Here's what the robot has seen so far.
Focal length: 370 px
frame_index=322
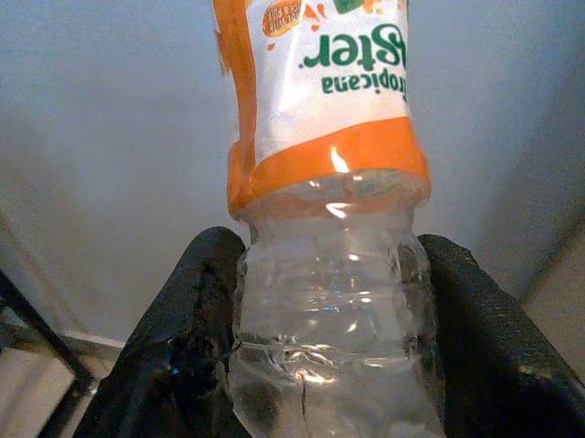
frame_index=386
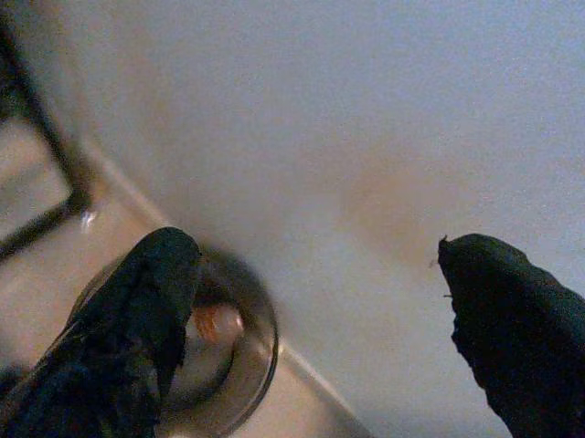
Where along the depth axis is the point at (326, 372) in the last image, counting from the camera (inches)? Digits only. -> 24.2
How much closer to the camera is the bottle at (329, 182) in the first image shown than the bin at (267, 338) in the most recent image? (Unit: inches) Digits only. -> 19.0
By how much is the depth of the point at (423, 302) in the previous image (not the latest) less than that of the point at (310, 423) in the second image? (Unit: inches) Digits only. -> 23.7
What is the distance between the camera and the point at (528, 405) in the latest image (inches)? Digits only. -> 2.6
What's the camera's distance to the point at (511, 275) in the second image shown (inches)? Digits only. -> 2.9
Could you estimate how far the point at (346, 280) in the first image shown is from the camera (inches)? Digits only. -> 2.9
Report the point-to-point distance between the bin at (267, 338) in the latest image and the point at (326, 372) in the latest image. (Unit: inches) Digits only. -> 5.4
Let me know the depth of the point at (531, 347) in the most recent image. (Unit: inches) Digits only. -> 2.6
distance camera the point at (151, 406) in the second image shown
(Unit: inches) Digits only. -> 2.6
